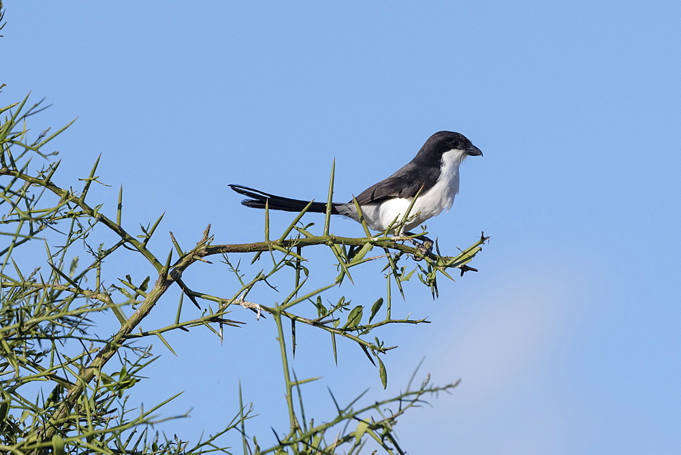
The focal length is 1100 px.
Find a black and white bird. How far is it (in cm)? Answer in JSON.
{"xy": [393, 189], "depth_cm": 109.2}
